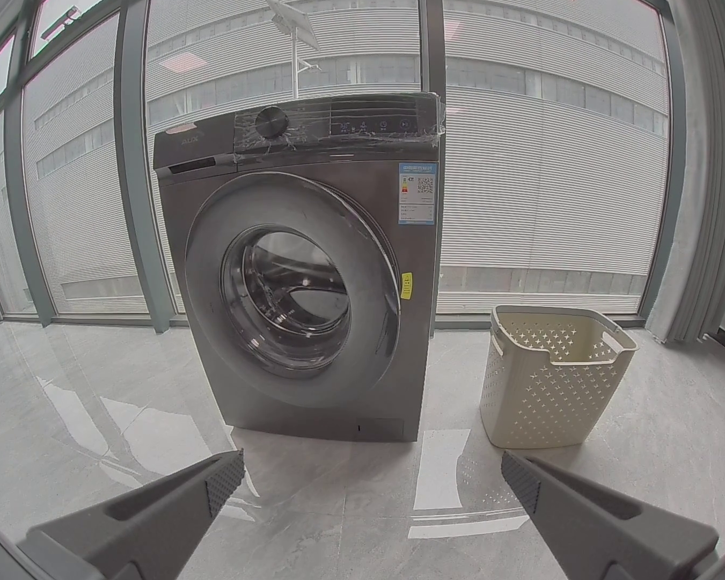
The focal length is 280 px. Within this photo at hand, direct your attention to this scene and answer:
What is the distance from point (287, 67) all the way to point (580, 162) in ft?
4.60

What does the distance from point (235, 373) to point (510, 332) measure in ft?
2.60

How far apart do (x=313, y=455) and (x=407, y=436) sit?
268 millimetres

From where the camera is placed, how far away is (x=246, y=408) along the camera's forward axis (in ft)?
2.36

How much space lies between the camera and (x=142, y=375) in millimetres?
1012

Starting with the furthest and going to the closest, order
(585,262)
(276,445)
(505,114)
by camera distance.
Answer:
(585,262) → (505,114) → (276,445)

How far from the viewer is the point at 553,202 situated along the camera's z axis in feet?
3.73

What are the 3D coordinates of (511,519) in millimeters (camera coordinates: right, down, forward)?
(345, 523, 465)

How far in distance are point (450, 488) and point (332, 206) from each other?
70.4cm

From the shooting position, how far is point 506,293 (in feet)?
4.37

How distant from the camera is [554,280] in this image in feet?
4.24

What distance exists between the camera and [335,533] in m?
0.48

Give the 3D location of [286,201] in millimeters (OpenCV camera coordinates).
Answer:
(-144, -170, 516)

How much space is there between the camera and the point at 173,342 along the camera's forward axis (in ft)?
4.25

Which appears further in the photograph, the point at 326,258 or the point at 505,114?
the point at 505,114

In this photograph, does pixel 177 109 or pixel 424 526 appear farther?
pixel 177 109

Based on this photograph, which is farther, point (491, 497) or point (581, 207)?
point (581, 207)

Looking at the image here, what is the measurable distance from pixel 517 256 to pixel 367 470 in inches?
45.58

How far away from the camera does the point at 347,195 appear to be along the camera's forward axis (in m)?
0.50

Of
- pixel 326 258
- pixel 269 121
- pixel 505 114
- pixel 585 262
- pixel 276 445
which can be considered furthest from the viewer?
pixel 585 262

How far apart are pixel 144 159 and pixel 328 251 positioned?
1.41 metres

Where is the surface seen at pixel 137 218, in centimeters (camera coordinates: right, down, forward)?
(-116.1, -39.0, 119.5)

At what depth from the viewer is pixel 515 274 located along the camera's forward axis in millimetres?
1292
